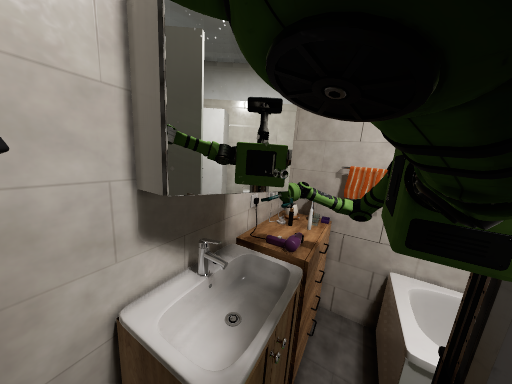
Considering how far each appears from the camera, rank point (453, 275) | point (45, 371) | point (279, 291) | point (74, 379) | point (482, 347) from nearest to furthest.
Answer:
point (482, 347), point (45, 371), point (74, 379), point (279, 291), point (453, 275)

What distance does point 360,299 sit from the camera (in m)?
1.57

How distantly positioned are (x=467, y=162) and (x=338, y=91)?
12.4 centimetres

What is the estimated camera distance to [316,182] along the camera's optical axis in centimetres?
161.5

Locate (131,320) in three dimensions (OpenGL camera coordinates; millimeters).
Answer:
(-372, -384, -559)

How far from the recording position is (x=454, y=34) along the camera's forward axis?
37mm

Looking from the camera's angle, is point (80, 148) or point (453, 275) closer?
point (80, 148)

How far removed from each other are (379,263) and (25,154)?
1903 millimetres

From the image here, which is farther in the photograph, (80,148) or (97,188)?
(97,188)

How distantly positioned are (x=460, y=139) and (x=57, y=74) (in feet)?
2.15

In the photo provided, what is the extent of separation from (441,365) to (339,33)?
2.586 ft

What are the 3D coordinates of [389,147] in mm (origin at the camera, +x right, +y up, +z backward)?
(948, 316, -1330)

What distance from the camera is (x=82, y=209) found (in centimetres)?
47.7

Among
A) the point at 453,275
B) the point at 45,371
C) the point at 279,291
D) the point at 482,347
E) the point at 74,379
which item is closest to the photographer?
the point at 482,347

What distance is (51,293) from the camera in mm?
452

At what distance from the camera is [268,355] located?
2.036 ft

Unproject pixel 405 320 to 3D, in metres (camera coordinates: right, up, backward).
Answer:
(0.789, -0.678, -0.987)

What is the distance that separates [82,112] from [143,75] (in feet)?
0.57

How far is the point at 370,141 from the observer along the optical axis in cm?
138.1

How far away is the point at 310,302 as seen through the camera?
122.3 cm

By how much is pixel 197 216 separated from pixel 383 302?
1575 millimetres

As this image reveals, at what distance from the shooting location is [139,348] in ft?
1.76
